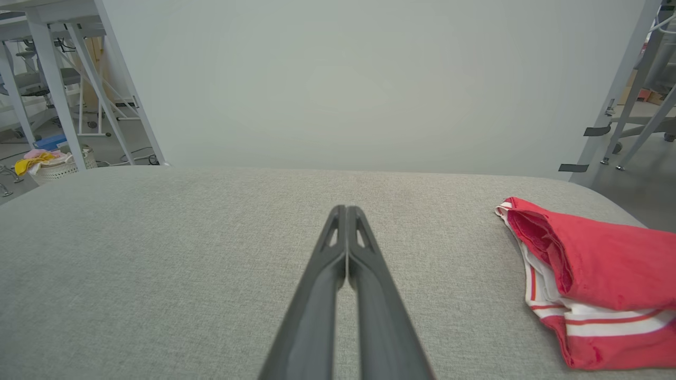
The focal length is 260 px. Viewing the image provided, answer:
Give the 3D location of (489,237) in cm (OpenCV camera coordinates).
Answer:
(18.0, 5.7, 30.2)

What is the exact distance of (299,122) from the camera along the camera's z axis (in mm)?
693

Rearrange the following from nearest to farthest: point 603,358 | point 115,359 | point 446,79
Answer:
point 603,358
point 115,359
point 446,79

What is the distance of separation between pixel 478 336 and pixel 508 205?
0.194 metres

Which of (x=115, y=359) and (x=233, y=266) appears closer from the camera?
(x=115, y=359)

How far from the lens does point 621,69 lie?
49.5 cm

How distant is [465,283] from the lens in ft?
0.810

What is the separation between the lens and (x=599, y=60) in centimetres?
49.6

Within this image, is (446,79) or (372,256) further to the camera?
(446,79)

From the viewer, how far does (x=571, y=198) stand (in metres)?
0.383

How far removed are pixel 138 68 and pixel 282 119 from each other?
432 millimetres

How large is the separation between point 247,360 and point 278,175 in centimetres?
31.5

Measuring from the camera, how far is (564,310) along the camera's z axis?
208 mm

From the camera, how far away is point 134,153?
5.547ft

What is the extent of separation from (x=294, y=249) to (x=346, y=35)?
0.489 m

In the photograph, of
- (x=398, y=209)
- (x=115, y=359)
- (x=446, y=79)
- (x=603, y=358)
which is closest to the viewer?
(x=603, y=358)

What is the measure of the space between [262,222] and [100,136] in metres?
2.741

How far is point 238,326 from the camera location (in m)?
0.221

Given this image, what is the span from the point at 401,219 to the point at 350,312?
14.8 cm

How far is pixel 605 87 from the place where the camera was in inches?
20.39

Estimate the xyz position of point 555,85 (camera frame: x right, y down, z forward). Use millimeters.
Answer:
(468, -222, 537)

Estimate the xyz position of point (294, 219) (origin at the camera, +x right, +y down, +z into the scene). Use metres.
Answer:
(-0.055, 0.041, 0.343)

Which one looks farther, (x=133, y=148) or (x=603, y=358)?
(x=133, y=148)
